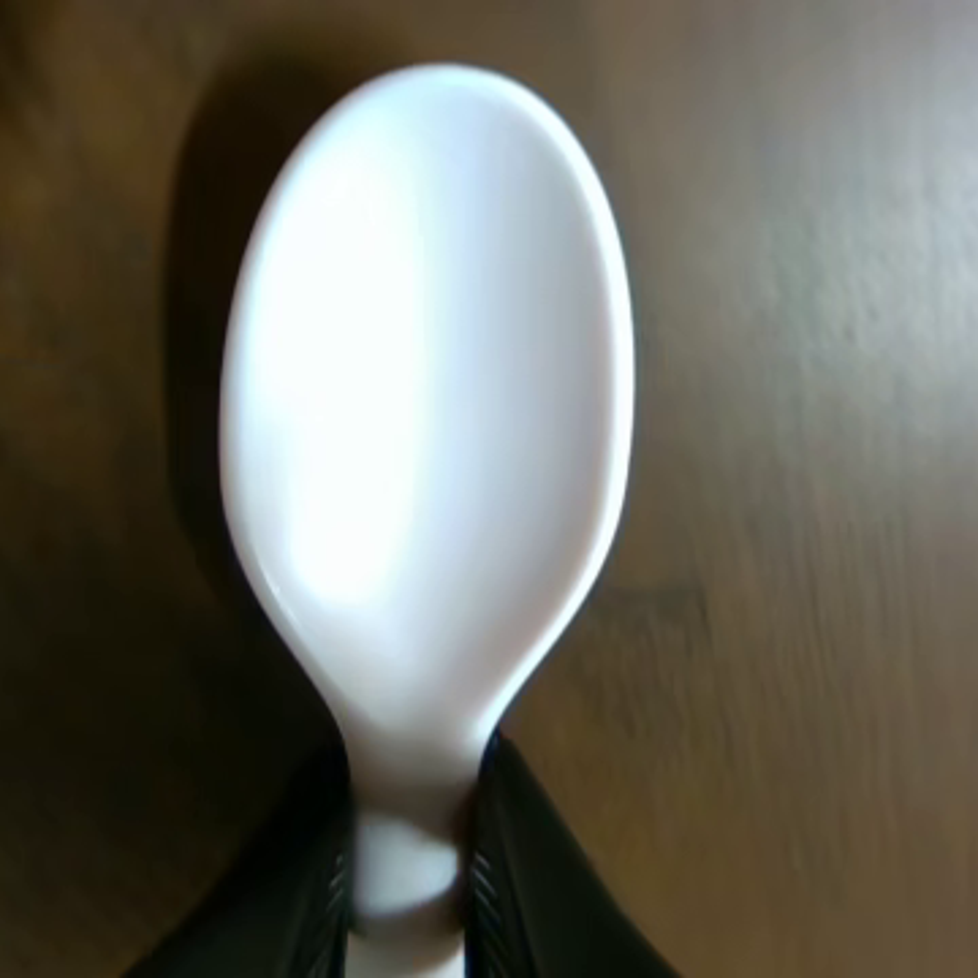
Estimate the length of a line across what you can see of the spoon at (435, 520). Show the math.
True size ≈ 3.3 cm
Endpoints: (229, 520), (615, 520)
Size in pixels = 615 - 229 = 386 px
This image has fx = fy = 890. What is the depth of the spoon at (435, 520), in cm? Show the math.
Distance = focal length · true size / size in pixels = 890 · 3.3 / 386 = 7.6 cm
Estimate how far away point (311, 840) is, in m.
0.068
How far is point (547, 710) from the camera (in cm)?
9.2
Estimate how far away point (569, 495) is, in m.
0.076
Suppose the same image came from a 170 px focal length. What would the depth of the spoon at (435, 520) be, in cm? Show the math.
Distance = focal length · true size / size in pixels = 170 · 3.3 / 386 = 1.5 cm
